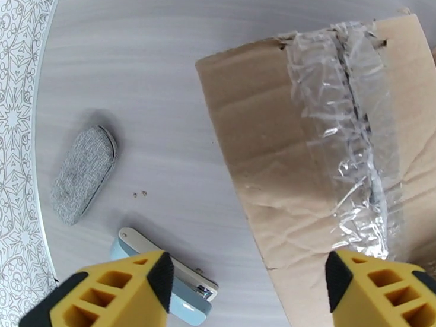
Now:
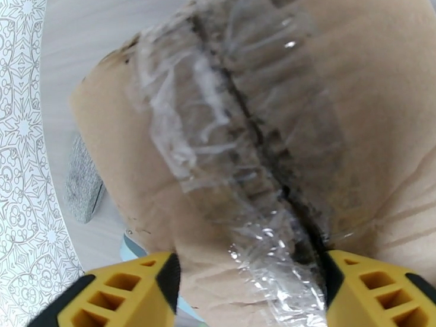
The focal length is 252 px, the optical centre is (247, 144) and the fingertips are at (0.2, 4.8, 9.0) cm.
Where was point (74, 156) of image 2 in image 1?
[75, 153]
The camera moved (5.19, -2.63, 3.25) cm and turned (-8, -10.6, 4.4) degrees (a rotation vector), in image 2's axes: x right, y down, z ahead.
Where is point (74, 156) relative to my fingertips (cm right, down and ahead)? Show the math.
Match in image 1: (75, 153)
Lens distortion: too large to triangulate
Depth ≈ 24.8 cm
Right of the camera ≈ -21.2 cm
Down from the camera ≈ 1.5 cm
From the fingertips = (right, down, depth) − fingertips = (-21.2, 1.5, 24.8) − (0.2, 4.8, 9.0) = (-21.4, -3.3, 15.8) cm
Is that point where the fingertips would close? no
